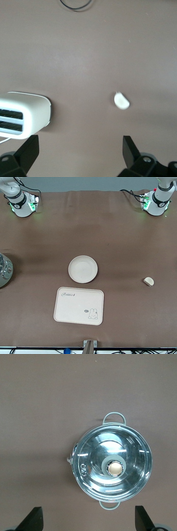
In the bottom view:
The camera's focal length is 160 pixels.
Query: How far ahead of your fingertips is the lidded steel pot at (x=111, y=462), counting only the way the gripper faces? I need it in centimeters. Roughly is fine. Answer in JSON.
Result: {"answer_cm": 26}
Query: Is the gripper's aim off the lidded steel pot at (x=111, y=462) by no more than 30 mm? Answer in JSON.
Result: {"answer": false}
